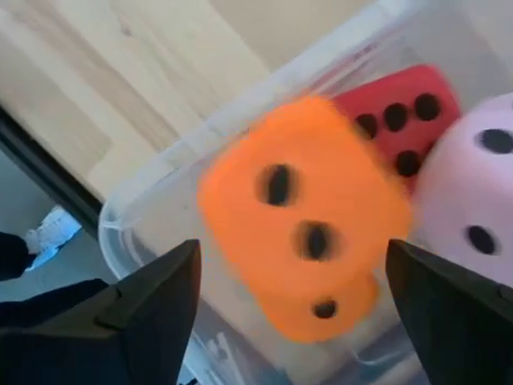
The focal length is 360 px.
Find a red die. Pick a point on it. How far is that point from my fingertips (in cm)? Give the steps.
Where the fingertips would meet: pixel (299, 255), depth ≈ 10.9 cm
Red die: pixel (403, 108), depth ≈ 21.3 cm
Ahead = object depth - fingertip depth = 21.3 - 10.9 = 10.4 cm
Right of the fingertips ≈ 7.2 cm
Down from the fingertips ≈ -7.0 cm
Total distance = √(ahead² + right² + down²) = √(10.4² + 7.2² + (-7.0)²) = 14.5 cm
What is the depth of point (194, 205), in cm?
31.9
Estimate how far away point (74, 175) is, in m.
0.319
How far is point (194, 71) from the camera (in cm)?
29.5
